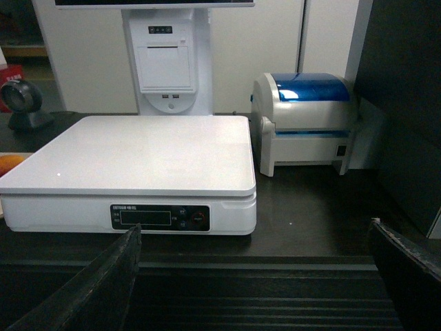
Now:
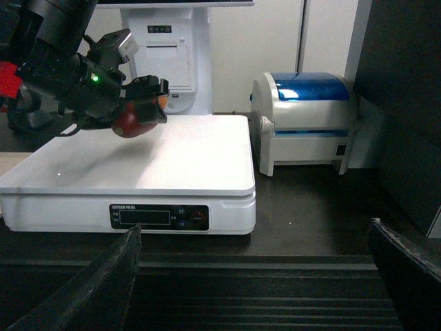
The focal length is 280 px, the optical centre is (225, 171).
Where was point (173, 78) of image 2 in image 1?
[173, 78]
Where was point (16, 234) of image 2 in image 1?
[17, 234]
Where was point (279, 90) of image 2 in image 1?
[279, 91]
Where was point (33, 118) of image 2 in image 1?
[33, 118]
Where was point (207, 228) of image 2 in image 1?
[207, 229]
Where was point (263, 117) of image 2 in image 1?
[264, 118]
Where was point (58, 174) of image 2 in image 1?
[59, 174]
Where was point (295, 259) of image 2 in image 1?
[295, 260]
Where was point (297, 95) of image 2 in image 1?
[297, 96]
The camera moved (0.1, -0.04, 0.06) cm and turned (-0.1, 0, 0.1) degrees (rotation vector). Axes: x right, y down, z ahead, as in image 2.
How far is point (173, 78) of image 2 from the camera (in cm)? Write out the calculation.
In image 1: (173, 78)
Lens distortion: small
Without the rotation = (173, 78) rotated by (0.1, 0, -0.1) degrees = (173, 78)
Parallax in x = 173 - 173 = 0 px, too small to triangulate
Depth by eye ≈ 59.8 cm
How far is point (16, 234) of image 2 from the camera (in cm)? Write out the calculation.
In image 1: (17, 234)
Lens distortion: small
Without the rotation = (17, 234) rotated by (0.1, 0, -0.1) degrees = (17, 234)
Parallax in x = 17 - 16 = 1 px, too small to triangulate
Depth by eye ≈ 40.7 cm
